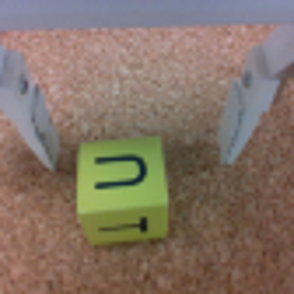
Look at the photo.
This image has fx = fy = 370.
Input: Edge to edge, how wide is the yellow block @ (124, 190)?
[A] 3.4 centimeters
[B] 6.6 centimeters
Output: A
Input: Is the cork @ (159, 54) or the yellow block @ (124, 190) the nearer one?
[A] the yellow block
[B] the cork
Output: A
